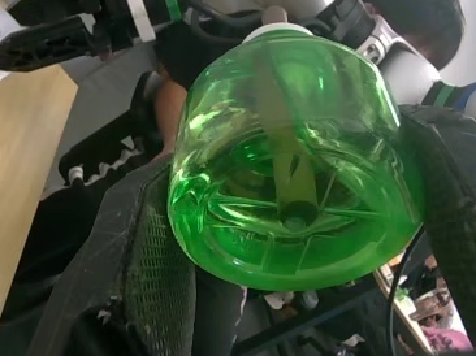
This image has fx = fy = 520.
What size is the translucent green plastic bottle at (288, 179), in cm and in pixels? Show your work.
True size ≈ 4.9 cm
Opposite edges: (242, 44), (324, 285)
Size in the image = √((324 - 242)² + (285 - 44)²) = 255 px
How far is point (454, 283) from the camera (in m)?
0.076
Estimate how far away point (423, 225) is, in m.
0.089
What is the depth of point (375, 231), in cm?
8.9
